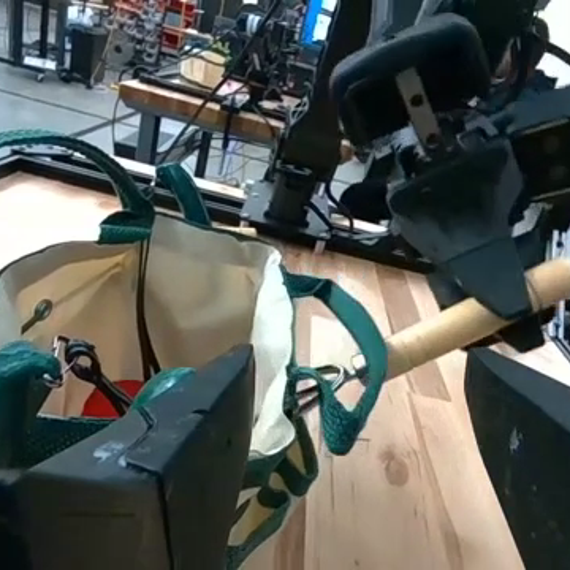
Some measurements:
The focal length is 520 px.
Q: If this photo were flipped left-to-right, on which side would the bag at (176, 292) appear, right or left?
[1] right [2] left
A: 1
Q: Which side should I shove the wooden handle at (464, 323) from, right or left, so it slides out of the frame across the closer side edge?
[1] left [2] right
A: 1
Q: To look directly at the wooden handle at (464, 323), should a person facing the camera head-on turn left or right?
[1] left [2] right
A: 1
